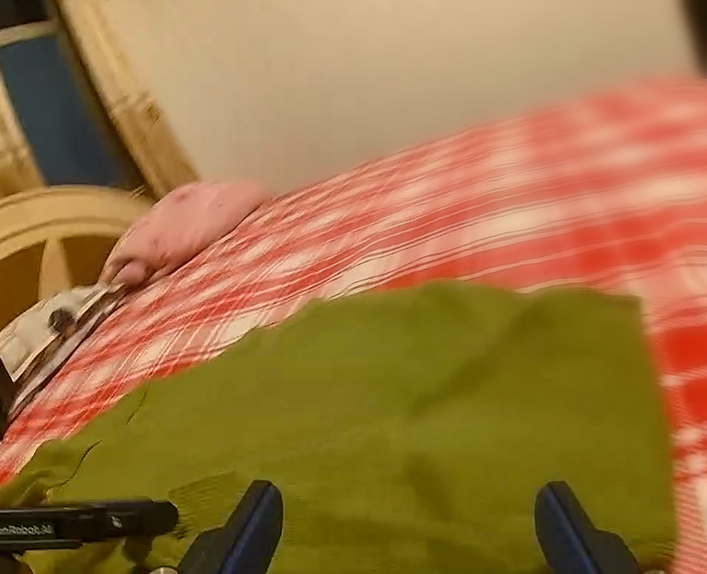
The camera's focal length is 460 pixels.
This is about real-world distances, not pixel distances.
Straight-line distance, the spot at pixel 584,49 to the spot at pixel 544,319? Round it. 204 cm.
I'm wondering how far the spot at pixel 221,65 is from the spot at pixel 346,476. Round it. 223 cm.
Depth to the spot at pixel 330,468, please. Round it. 21 cm.
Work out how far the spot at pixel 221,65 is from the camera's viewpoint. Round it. 197 cm.
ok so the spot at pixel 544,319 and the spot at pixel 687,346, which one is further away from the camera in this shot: The spot at pixel 544,319.
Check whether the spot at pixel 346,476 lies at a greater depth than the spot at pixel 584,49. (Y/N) N.
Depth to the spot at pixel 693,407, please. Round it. 15 cm.
